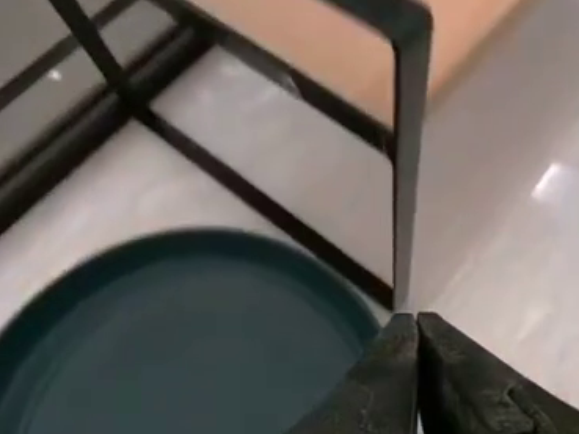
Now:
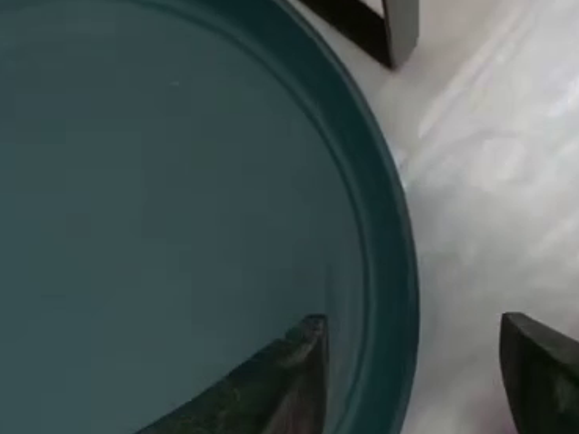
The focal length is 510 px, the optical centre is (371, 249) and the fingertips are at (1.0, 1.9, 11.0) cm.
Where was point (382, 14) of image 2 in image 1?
[391, 285]
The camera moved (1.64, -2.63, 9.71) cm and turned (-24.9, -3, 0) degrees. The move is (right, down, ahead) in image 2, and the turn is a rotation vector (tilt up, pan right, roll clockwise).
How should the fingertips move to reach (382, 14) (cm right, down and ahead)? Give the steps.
In image 1: (391, 285)
Lens distortion: small
Corrected for the turn = (391, 285) rotated by (24.9, 3, 0) degrees = (421, 54)
Shift in y = 54 - 14 = 40 px
Pixels from centre = 54 - 249 = -195 px
Depth = (focal length * move down - pixels from centre * move ahead) / shift = (510 * (-2.63) - (-195) * 9.71) / 40 = (-1341.3 - (-1893.45)) / 40 = 552.15 / 40 = 13.8 cm
Right of the camera = (x - centre x) * depth / focal length = (382 - 371) * 13.8 / 510 = 0.3 cm
Down from the camera = (y - centre y) * depth / focal length = (14 - 249) * 13.8 / 510 = -6.4 cm
From the fingertips = (right, down, depth) - fingertips = (0.3, -6.4, 13.8) - (1.0, 1.9, 11.0) = (-0.7, -8.3, 2.8) cm
Would the fingertips close on that exact spot? no
